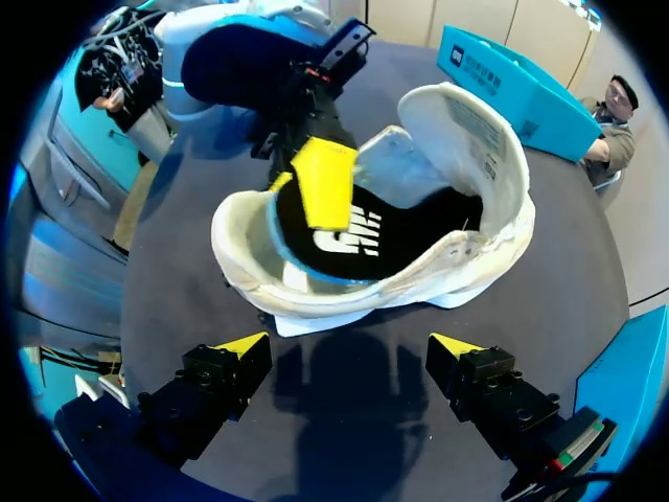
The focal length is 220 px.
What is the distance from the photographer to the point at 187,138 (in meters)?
0.296

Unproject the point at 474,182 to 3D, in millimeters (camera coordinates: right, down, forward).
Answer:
(66, -40, 99)

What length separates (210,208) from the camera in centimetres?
23.2

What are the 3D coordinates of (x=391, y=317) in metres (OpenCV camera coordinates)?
(0.037, 0.053, 0.188)

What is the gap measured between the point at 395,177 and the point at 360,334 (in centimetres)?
13.0

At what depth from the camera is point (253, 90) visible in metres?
0.102

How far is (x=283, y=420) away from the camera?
15.4 centimetres

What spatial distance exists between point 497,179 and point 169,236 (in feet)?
1.101

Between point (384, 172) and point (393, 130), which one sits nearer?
point (393, 130)

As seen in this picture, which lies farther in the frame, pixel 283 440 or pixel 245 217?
pixel 283 440

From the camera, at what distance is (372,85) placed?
33.0cm

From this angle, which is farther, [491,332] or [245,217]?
[491,332]

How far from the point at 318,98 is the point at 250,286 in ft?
0.333

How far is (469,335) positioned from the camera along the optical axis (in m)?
0.179

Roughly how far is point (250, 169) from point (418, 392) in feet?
1.037

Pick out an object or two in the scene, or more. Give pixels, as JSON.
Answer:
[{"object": "black insole", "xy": [355, 241]}]

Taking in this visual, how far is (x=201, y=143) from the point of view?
0.931 feet

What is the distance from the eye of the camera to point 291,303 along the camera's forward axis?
107 mm
